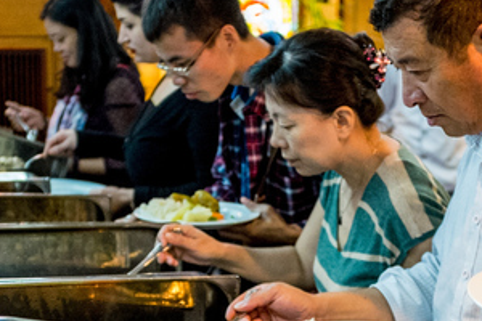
How far off is the woman holding plate at pixel (352,162) from whoever took this picture, in feet? No need to be exact. Format: JSON
Answer: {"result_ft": 7}
Can the hand, opened 3 ft, get around the woman holding plate at pixel (352,162)? Format: JSON
Answer: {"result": true}
